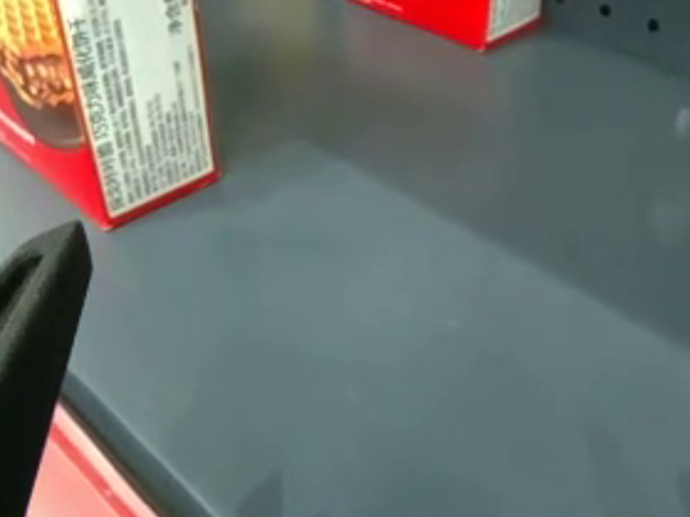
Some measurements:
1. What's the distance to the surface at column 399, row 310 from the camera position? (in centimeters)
27.1 cm
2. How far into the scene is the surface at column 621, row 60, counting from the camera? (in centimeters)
40.0 cm
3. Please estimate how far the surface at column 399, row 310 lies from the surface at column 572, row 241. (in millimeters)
74 mm
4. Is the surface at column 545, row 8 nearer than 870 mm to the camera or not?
yes
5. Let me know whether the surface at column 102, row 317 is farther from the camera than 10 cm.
yes
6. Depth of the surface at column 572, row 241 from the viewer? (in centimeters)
29.7 cm
